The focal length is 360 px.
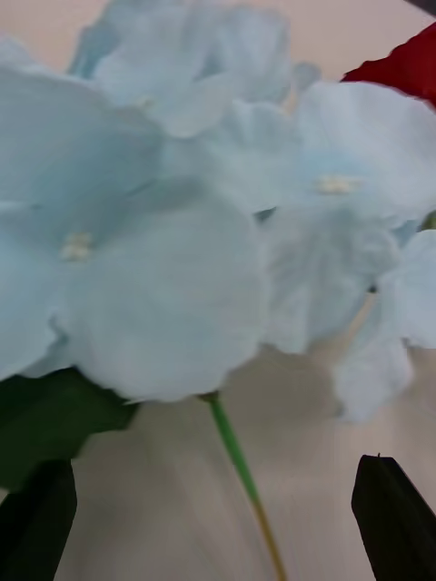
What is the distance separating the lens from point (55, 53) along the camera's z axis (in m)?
0.158

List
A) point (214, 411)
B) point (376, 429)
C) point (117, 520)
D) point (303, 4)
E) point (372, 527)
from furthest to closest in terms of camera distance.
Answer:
point (303, 4), point (376, 429), point (214, 411), point (117, 520), point (372, 527)

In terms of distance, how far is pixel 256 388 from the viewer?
159mm

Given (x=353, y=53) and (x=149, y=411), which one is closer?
(x=149, y=411)

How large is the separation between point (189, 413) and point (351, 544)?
0.321 ft

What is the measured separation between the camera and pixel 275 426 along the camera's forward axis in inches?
6.22

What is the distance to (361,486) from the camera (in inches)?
4.10

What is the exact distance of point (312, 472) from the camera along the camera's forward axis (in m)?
0.160

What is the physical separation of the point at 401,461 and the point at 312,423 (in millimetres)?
57

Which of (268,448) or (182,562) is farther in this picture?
(268,448)

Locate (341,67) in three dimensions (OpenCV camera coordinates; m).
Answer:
(0.081, -0.144, 0.228)

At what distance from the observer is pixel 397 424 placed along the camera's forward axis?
0.599 feet

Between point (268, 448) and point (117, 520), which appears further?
point (268, 448)

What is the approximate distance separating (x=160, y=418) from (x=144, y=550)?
4.6 centimetres

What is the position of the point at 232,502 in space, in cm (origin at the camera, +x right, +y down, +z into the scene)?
(0.6, 8.6, 14.4)

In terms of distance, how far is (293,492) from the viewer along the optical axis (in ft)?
0.506

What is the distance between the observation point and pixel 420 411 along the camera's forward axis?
0.623 ft

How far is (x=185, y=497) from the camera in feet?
0.452

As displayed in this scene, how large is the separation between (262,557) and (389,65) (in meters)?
0.223

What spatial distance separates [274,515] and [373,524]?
0.211 ft

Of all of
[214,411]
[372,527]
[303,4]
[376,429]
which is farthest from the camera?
[303,4]

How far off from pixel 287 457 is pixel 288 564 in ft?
0.137

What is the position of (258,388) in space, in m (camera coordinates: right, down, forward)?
(0.019, 0.044, 0.159)
